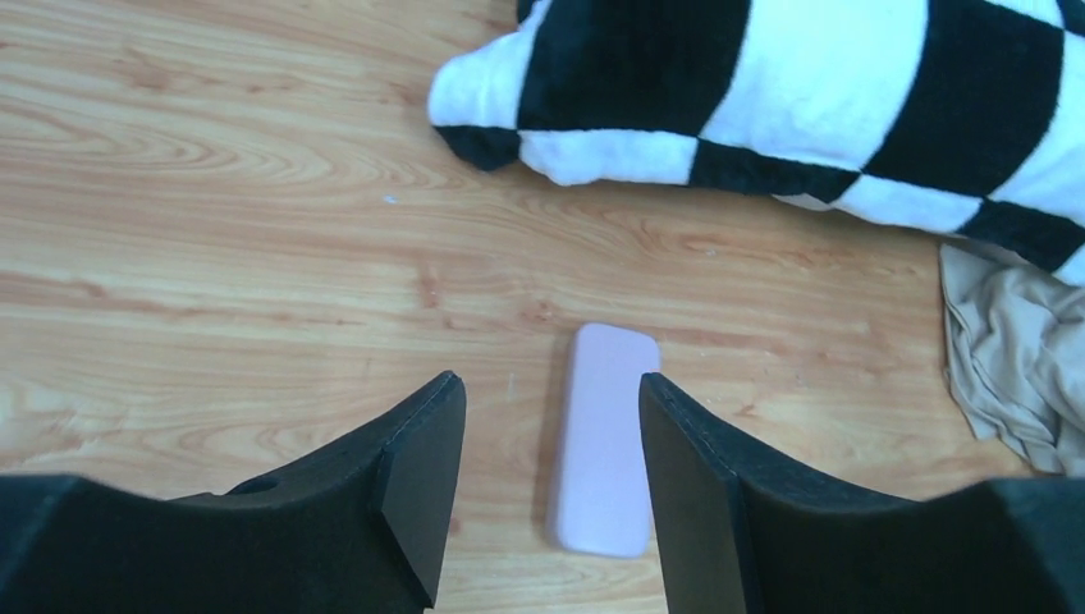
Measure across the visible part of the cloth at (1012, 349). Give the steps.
True size: about 19.6 cm
Opposite edges: (1012, 262), (1012, 449)
Size in pixels = 449 - 262 = 187 px
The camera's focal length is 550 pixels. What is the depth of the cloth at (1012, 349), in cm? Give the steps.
Distance from the camera = focal length * true size / size in pixels = 550 * 19.6 / 187 = 57.6 cm
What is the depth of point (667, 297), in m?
0.485
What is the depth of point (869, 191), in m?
0.466
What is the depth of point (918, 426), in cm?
52.5
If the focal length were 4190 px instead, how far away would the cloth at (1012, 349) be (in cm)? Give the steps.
Distance from the camera = focal length * true size / size in pixels = 4190 * 19.6 / 187 = 439.2 cm
